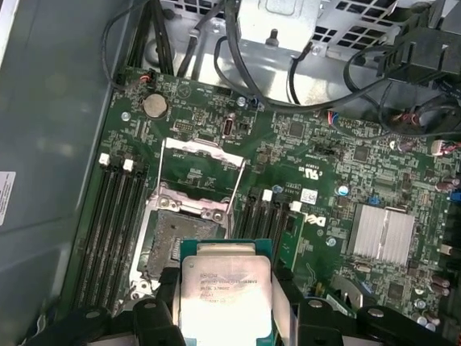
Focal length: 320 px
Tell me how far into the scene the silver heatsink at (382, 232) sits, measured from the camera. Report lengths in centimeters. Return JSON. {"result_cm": 25.6}
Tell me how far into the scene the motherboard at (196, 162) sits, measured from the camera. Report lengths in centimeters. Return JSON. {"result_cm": 27.4}
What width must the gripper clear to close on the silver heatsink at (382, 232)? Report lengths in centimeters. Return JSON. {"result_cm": 4.7}
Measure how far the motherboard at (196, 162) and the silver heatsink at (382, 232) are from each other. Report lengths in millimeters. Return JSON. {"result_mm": 162}
